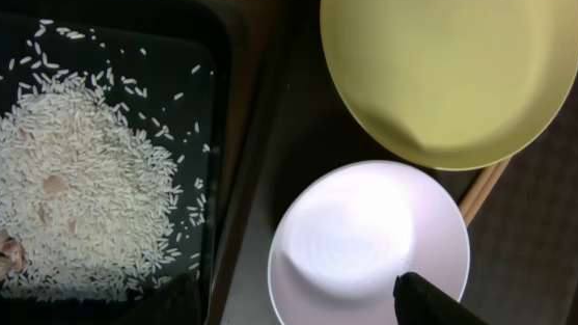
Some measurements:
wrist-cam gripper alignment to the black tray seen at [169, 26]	7.3 centimetres to the left; 6.2 centimetres up
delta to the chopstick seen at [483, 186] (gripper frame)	14.0 centimetres to the right; 4.7 centimetres down; 14.9 centimetres forward
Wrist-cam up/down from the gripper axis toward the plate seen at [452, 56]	Up
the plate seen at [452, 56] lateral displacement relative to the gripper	11.1 centimetres to the right
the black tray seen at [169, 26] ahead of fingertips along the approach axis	14.3 centimetres
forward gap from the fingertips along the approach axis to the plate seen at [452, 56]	17.6 centimetres
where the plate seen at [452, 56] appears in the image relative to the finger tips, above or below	Above
